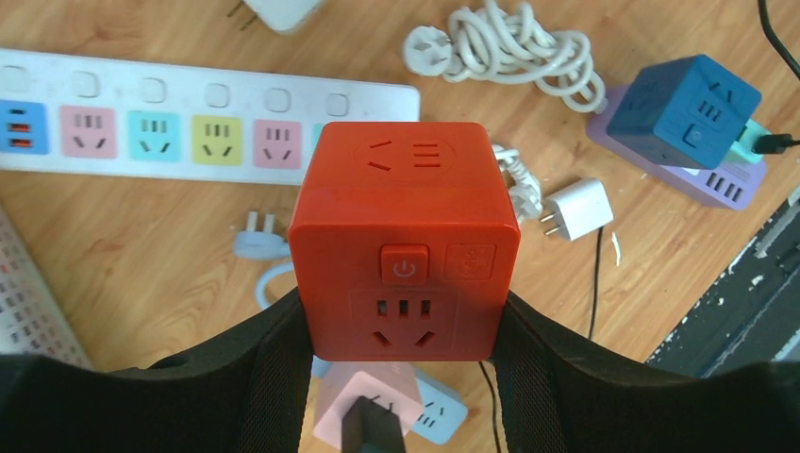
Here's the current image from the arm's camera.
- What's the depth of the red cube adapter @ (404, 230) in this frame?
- Somewhere near 9.8 cm.
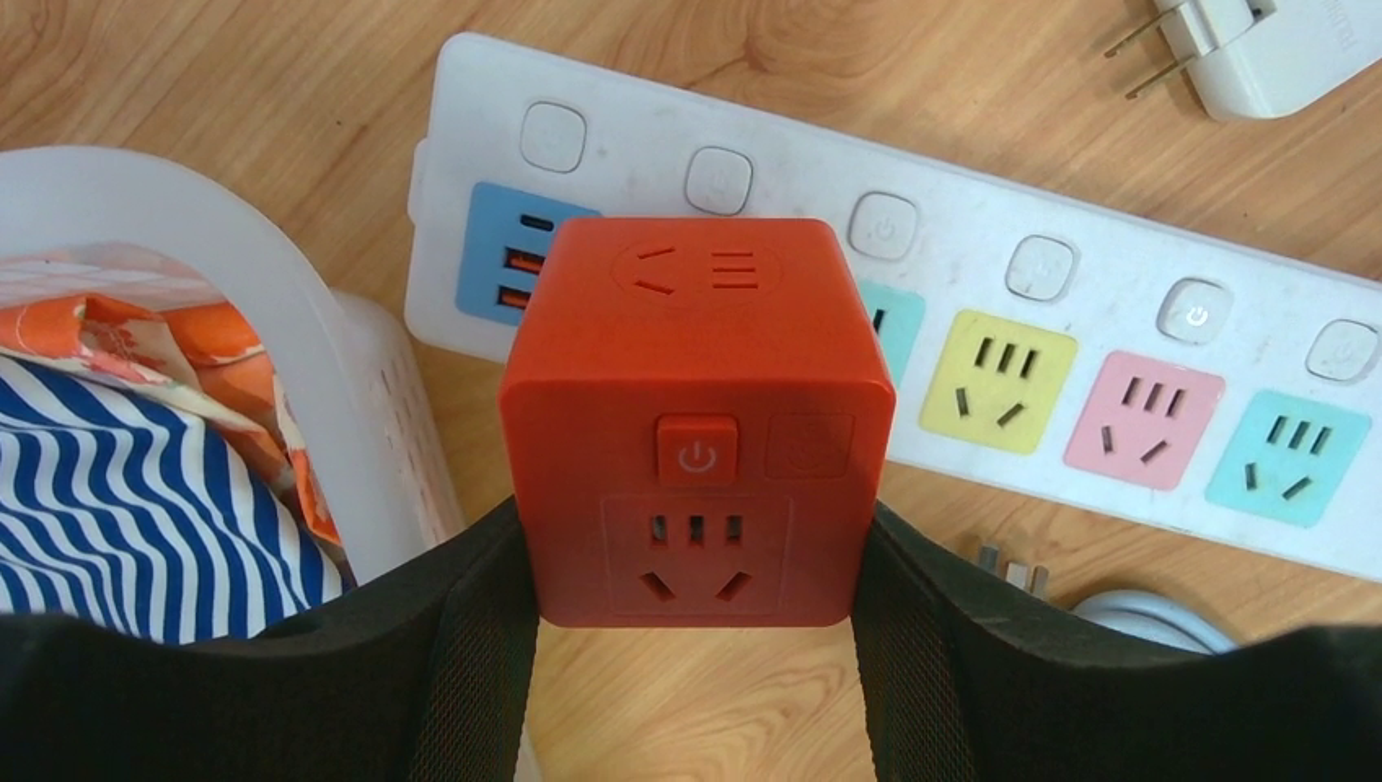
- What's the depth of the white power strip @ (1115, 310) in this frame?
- Somewhere near 17.9 cm.
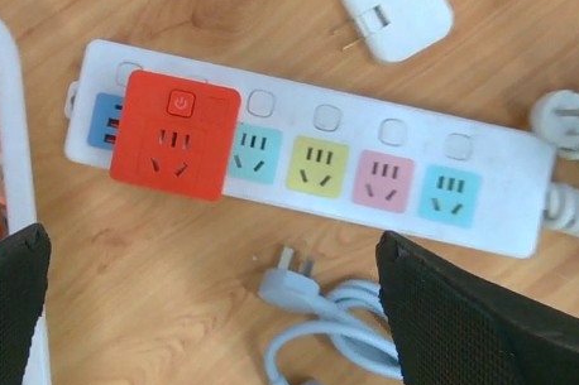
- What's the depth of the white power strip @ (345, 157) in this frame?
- Somewhere near 33.8 cm.
